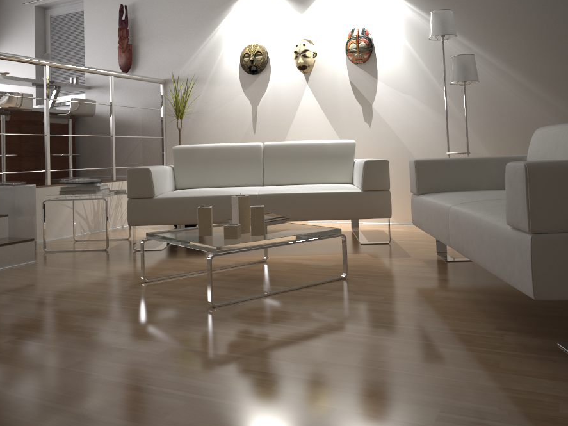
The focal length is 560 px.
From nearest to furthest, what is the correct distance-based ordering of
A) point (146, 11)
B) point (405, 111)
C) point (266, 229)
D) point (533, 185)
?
point (533, 185) → point (266, 229) → point (405, 111) → point (146, 11)

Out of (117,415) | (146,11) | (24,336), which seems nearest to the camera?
(117,415)

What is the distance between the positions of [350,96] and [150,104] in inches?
90.9

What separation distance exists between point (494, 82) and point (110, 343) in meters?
3.64

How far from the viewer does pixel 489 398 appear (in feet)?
4.86

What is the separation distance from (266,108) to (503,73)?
217 centimetres

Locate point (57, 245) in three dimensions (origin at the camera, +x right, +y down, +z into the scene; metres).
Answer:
(-1.75, 0.24, 4.40)

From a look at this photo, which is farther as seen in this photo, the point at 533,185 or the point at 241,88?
the point at 241,88

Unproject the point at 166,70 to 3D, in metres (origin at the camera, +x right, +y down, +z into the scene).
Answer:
(-1.27, -1.52, 5.88)

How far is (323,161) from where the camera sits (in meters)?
4.35

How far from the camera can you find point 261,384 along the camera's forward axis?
1620 millimetres

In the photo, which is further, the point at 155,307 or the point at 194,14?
the point at 194,14

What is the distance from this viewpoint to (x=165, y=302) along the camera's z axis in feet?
8.35

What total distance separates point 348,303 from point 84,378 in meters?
1.10

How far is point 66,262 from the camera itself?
3.62 metres

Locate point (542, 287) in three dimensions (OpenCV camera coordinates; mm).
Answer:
(729, 207, 1636)

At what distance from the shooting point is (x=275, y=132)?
17.6ft

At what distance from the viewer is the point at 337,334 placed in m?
2.02

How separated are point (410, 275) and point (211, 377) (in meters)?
1.49

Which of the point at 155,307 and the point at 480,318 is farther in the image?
the point at 155,307

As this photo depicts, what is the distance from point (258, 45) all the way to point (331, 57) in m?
0.78

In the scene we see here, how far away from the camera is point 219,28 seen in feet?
18.1

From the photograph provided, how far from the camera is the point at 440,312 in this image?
224 centimetres
